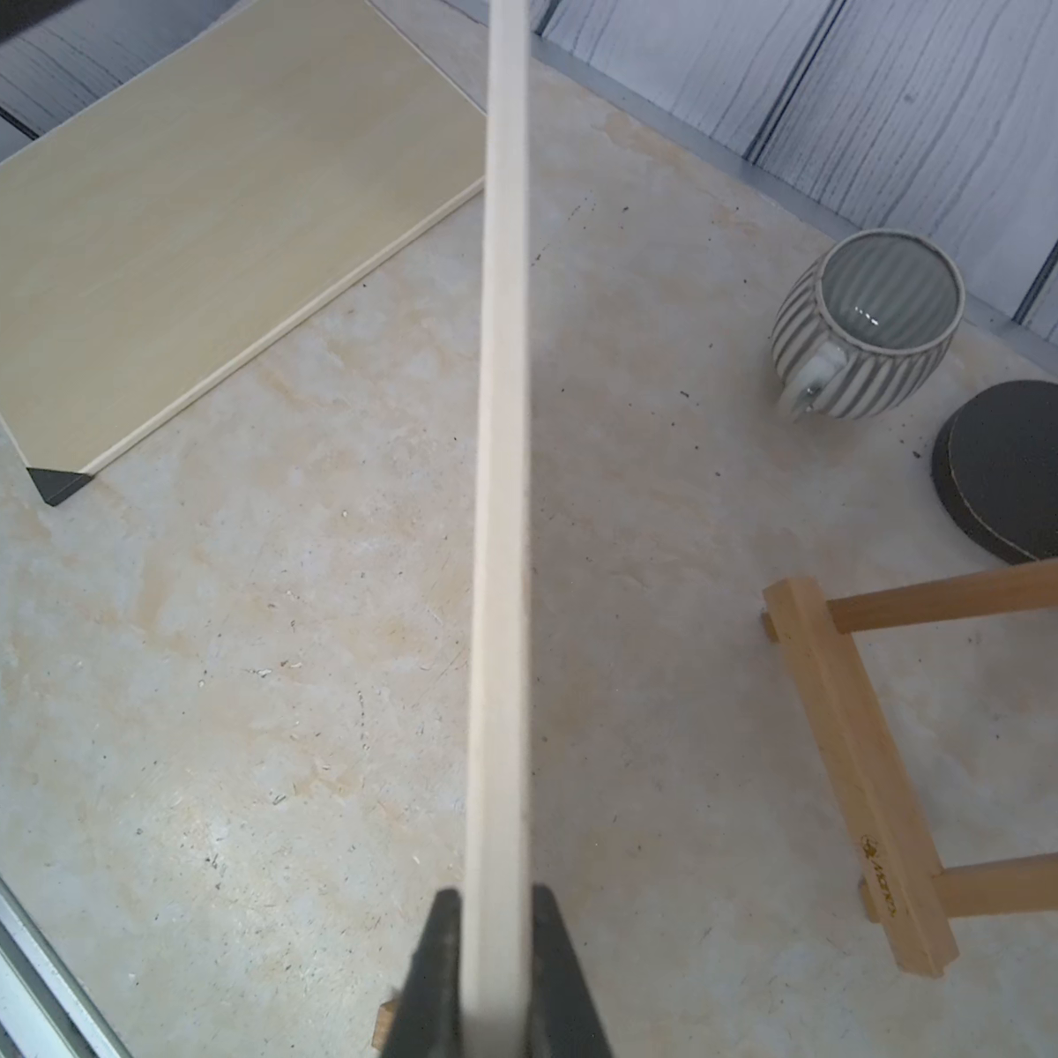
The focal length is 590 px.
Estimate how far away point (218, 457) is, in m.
0.43
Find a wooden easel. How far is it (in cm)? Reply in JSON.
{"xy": [1005, 883], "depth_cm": 26.6}
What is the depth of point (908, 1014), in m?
0.32
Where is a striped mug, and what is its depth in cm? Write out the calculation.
Pixel: (870, 314)
Edges: (800, 280), (922, 382)
Size in pixels = sqrt((922 - 800)^2 + (382 - 280)^2) = 159 px
Real size ≈ 9.2 cm
Depth = focal length * real size / size in pixels = 590 * 9.2 / 159 = 34.1 cm
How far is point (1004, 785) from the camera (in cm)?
34.7
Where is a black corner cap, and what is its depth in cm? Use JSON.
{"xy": [53, 482], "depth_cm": 42.8}
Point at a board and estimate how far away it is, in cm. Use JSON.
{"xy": [130, 258], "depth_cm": 47.7}
